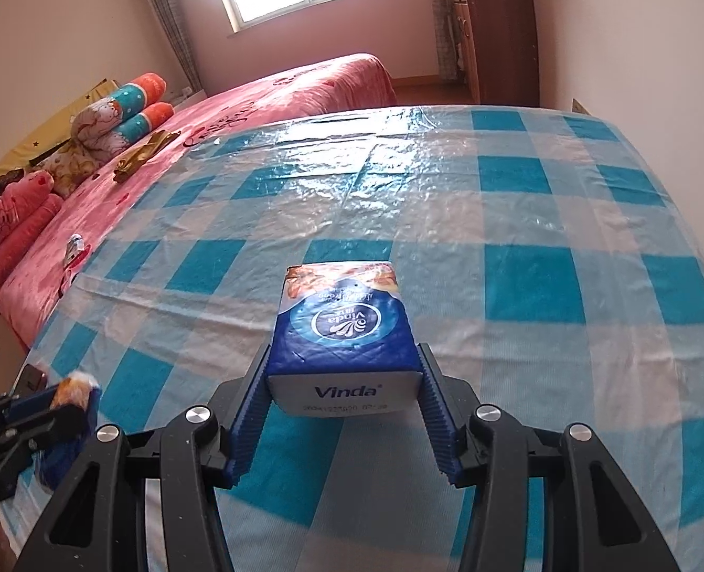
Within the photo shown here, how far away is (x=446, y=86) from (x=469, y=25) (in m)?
1.01

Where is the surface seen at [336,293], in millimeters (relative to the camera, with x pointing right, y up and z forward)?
(-6, -3, 133)

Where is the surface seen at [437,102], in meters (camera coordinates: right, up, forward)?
(0.567, 1.195, 1.820)

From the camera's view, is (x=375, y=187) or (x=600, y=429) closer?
(x=600, y=429)

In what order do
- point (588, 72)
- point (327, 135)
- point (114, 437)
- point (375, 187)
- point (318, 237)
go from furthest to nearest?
point (588, 72) → point (327, 135) → point (375, 187) → point (318, 237) → point (114, 437)

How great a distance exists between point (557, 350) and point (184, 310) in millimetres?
227

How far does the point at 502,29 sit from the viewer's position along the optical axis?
0.95 metres

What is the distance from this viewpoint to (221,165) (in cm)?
35.8

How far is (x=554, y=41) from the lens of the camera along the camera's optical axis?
0.76 metres

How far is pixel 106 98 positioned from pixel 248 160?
1.98 metres

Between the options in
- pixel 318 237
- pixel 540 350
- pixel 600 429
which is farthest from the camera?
pixel 318 237

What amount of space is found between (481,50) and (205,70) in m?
2.55

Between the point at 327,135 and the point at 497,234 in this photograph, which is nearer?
the point at 497,234

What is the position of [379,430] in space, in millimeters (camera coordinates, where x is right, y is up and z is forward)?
(12, -62, 129)

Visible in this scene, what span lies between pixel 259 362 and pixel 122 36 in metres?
3.35

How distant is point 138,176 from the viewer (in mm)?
883

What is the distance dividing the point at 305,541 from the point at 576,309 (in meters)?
0.17

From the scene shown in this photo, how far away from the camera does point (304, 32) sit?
6.578 ft

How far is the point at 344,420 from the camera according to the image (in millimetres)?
135

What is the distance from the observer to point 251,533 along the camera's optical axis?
0.10 m

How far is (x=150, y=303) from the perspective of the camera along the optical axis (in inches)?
8.59

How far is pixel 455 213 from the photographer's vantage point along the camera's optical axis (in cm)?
20.6

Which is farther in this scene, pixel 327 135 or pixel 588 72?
pixel 588 72
